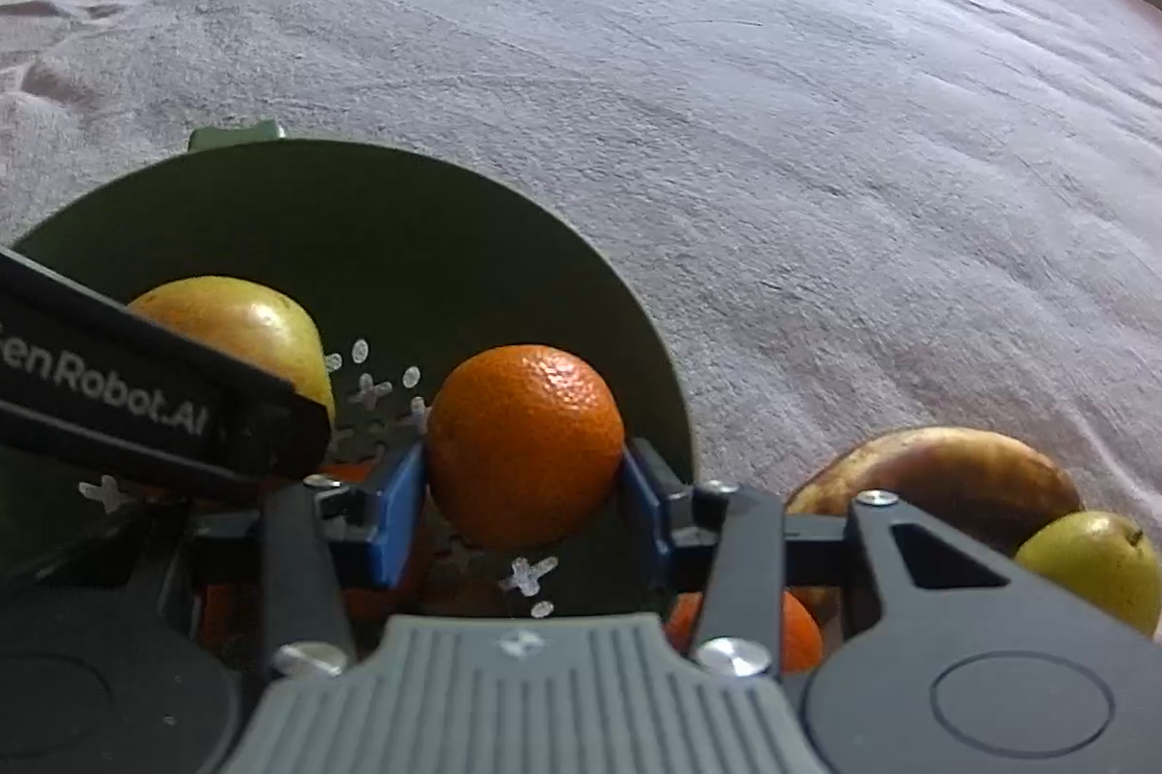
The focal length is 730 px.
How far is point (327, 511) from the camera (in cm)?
9.8
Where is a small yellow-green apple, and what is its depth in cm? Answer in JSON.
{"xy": [1098, 563], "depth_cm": 15.1}
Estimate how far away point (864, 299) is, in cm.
29.4
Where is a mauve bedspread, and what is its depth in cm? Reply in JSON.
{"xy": [631, 20], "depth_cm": 46.2}
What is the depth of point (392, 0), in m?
0.449
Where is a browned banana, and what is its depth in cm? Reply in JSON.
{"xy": [939, 477], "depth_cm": 20.0}
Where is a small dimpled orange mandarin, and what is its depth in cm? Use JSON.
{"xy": [525, 443], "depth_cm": 12.6}
